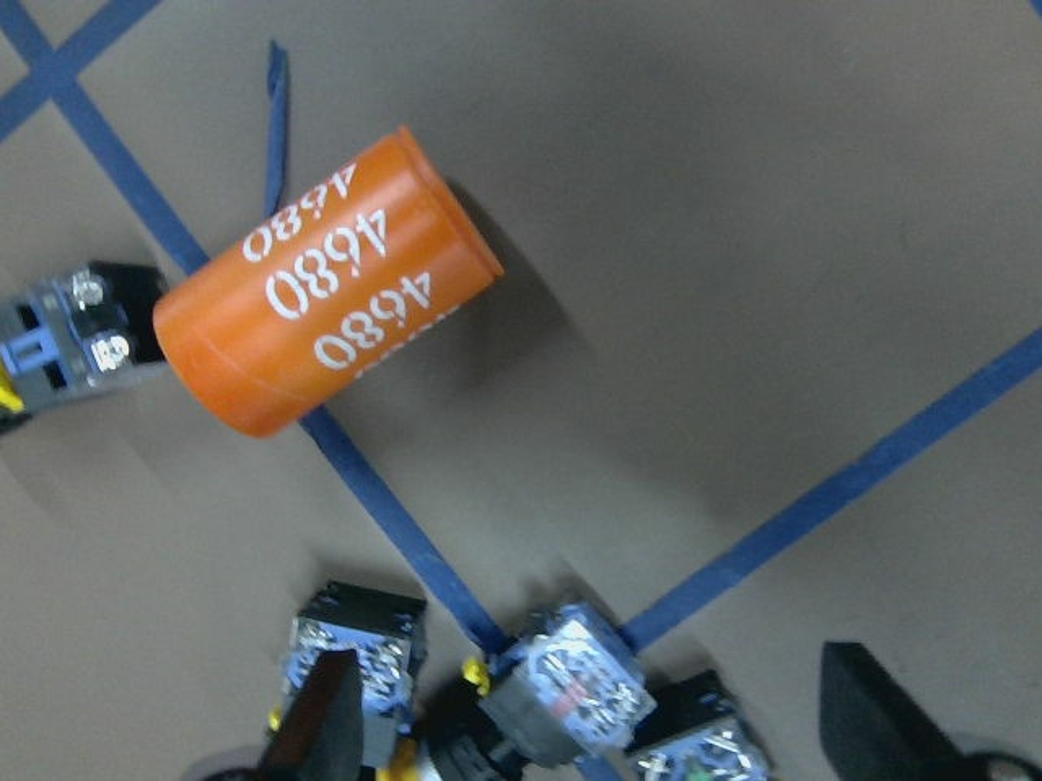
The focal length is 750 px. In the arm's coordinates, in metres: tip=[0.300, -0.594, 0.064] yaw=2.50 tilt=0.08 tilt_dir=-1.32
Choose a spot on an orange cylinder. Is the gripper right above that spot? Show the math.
Orange cylinder: at (334, 283)
Where the gripper would land: (583, 565)
Offset right in the image ≈ -0.059 m
Offset up in the image ≈ 0.084 m
Image right, in the arm's axes = (cos(yaw), sin(yaw)) = (cos(2.50), sin(2.50)) = (-0.801, 0.598)
Image up, in the arm's axes = (-sin(yaw), cos(yaw)) = (-0.598, -0.801)
Move = offset right · image right + offset up · image up = -0.059 · (-0.801, 0.598) + 0.084 · (-0.598, -0.801) = (-0.003, -0.103) m
Goal = tip + move = (0.300, -0.594) + (-0.003, -0.103) = (0.297, -0.697) m
Distance to move = √((-0.003)² + (-0.103)²) = 0.103 m
Lined up (within 0.02 m)? 0.103 ≥ 0.02, so no
